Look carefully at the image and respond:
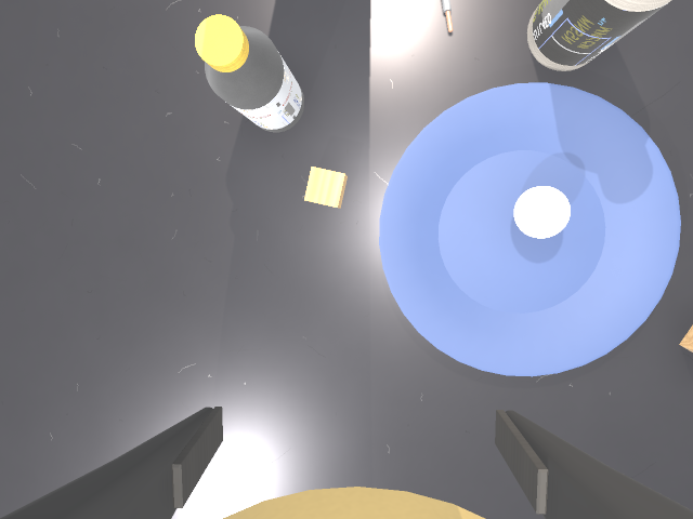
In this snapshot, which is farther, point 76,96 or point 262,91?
point 76,96

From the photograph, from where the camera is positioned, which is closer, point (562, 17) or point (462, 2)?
point (562, 17)

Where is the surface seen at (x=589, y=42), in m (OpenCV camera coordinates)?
(0.182, -0.163, 0.345)

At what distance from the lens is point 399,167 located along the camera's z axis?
0.409m

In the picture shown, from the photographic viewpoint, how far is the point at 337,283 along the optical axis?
0.443m

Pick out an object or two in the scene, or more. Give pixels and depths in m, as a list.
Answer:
- ball [541, 212]: 0.376 m
- plate [511, 275]: 0.426 m
- plug [447, 12]: 0.408 m
- block [326, 187]: 0.405 m
- bottle [249, 72]: 0.304 m

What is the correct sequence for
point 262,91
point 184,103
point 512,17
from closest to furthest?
point 262,91, point 512,17, point 184,103

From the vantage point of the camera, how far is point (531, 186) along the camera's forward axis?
0.418 metres

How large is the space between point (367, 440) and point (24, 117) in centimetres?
46.3

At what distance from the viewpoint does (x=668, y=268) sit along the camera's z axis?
0.400 m

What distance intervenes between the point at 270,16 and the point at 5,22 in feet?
0.848

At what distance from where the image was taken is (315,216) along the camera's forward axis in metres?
0.439

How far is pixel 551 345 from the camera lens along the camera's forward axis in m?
0.420

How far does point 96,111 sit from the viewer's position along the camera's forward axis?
1.460ft

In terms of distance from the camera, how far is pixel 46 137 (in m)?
0.451

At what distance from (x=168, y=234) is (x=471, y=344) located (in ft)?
1.012

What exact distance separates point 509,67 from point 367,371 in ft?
1.019

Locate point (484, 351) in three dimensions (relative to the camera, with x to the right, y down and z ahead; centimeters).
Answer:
(12.7, 8.5, 42.3)
